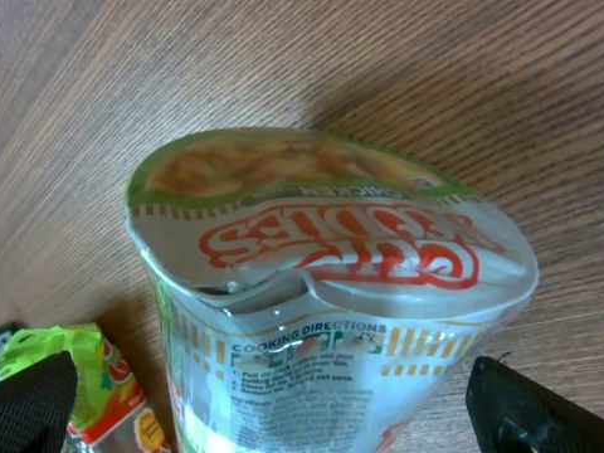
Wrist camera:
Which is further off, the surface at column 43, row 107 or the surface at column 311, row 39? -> surface at column 43, row 107
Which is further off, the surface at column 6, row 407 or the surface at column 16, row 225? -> surface at column 16, row 225
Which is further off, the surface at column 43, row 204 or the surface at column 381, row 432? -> surface at column 43, row 204
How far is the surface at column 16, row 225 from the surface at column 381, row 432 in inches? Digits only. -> 10.6
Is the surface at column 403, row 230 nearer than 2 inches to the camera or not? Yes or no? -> No
